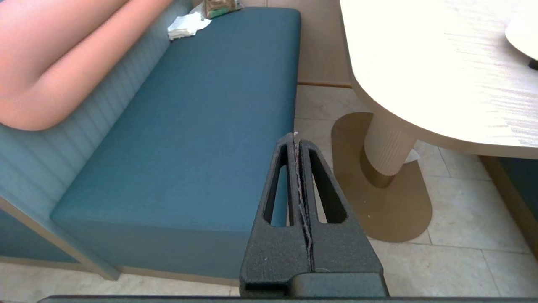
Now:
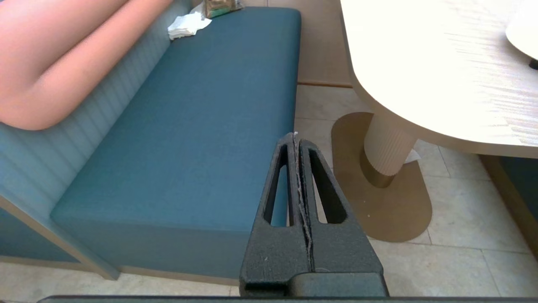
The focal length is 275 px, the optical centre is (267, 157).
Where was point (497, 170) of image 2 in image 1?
[497, 170]
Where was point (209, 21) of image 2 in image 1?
[209, 21]
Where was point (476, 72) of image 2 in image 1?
[476, 72]
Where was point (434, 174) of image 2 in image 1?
[434, 174]
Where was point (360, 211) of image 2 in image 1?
[360, 211]
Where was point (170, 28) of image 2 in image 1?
[169, 29]
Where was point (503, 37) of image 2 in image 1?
[503, 37]
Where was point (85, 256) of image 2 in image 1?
[85, 256]
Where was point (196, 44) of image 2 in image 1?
[195, 44]
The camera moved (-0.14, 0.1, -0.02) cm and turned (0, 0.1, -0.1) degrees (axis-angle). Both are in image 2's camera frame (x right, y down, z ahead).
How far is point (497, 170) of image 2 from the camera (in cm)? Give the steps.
In image 1: (497, 170)
Lens distortion: small
Without the rotation = (497, 170) rotated by (0, -0.1, 0.1) degrees = (496, 170)
Disparity in x = 496 − 497 = -1 px, too small to triangulate
Depth ≈ 114.7 cm
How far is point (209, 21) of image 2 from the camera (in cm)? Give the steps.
In image 1: (209, 21)
Lens distortion: small
Without the rotation = (209, 21) rotated by (0, -0.1, 0.1) degrees = (209, 21)
Disparity in x = 209 − 209 = 0 px, too small to triangulate
Depth ≈ 111.9 cm
